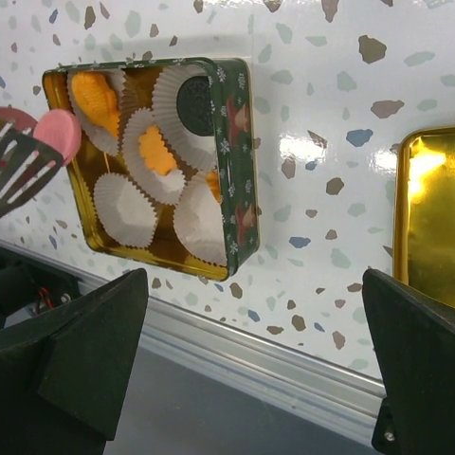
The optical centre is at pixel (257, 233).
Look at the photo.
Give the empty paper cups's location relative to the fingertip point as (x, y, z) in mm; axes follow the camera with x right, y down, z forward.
[-133, -41, 225]
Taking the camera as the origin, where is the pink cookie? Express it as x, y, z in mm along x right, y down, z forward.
[-155, -78, 288]
